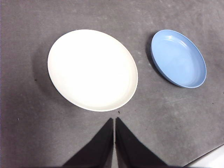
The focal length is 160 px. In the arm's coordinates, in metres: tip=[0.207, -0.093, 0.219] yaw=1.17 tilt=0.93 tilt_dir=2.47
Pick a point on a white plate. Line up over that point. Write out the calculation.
White plate: at (92, 69)
Going straight down, the gripper lands at: (76, 154)
Gap right in the picture ~ 0.012 m
Gap up in the picture ~ 0.183 m
Picture right, in the arm's axes = (cos(yaw), sin(yaw)) = (cos(1.17), sin(1.17)) = (0.390, 0.921)
Picture up, in the arm's axes = (-sin(yaw), cos(yaw)) = (-0.921, 0.390)
Move = gap right * picture right + gap up * picture up = 0.012 * (0.390, 0.921) + 0.183 * (-0.921, 0.390) = (-0.164, 0.082) m
Target = tip + move = (0.207, -0.093) + (-0.164, 0.082) = (0.043, -0.011) m
Distance to move = sqrt((-0.164)**2 + 0.082**2) = 0.183 m
Already lined up (within 0.02 m)? 0.183 >= 0.02, so no
